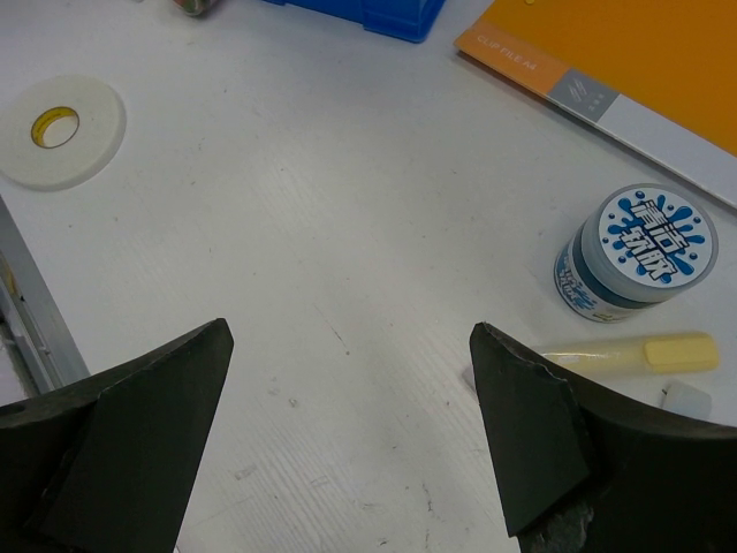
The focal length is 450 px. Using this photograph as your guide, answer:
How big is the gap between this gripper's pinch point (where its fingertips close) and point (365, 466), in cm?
16.2

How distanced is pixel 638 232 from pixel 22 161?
0.453 metres

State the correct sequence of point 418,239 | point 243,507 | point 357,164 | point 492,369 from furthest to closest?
point 357,164
point 418,239
point 243,507
point 492,369

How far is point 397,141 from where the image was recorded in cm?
35.0

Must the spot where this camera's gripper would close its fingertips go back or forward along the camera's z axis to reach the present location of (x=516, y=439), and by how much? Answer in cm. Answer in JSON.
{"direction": "back", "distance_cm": 4.3}

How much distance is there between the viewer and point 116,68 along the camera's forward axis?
39.9 centimetres

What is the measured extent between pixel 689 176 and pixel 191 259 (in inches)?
14.03

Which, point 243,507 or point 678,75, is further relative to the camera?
point 678,75

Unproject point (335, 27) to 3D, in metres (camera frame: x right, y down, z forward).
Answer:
(-0.029, -0.224, 0.391)

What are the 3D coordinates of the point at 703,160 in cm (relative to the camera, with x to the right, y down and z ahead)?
(23.1, -8.5, 30.9)

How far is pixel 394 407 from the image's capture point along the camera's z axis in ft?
0.949

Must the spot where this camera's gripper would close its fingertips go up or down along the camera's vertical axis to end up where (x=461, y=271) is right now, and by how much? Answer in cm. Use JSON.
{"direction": "up", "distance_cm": 2.5}

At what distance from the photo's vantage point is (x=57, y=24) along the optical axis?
1.382 feet

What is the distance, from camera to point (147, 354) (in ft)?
0.373

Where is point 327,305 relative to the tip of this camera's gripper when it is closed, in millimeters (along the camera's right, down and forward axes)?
(-22, -1, 165)

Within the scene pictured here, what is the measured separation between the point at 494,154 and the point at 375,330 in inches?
6.30

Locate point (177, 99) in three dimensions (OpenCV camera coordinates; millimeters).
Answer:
(-163, -157, 382)

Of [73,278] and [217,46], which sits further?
[217,46]

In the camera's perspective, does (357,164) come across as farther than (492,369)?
Yes

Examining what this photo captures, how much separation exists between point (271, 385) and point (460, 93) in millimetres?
265

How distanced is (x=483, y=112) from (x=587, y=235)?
0.151 metres

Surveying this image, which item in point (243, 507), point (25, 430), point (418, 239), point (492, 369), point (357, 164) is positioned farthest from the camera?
point (357, 164)

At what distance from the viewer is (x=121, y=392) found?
87mm

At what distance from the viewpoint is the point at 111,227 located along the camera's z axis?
0.349 metres

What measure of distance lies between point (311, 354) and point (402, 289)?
0.249ft

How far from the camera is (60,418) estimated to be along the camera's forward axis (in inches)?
2.79

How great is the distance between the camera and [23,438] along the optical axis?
0.061m
